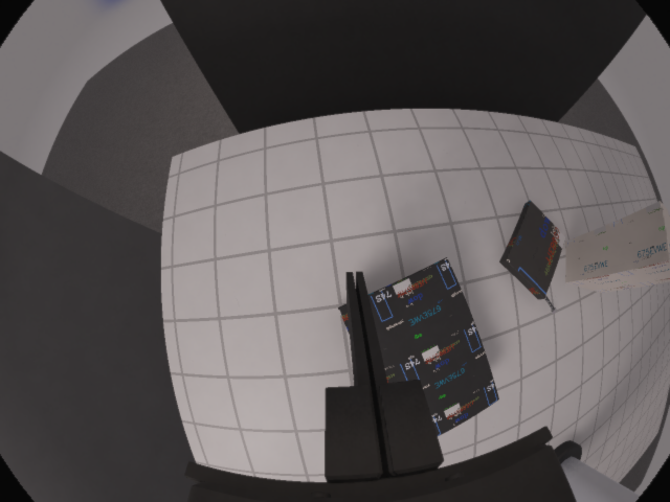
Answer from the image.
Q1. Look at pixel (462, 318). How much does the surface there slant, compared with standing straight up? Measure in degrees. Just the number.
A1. 90

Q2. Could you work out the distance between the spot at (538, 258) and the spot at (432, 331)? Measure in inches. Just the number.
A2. 6.2

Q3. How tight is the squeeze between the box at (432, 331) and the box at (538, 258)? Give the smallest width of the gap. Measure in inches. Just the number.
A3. 2.9

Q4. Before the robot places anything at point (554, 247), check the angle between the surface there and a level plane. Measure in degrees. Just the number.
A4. 0

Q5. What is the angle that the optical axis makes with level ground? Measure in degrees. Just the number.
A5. 77

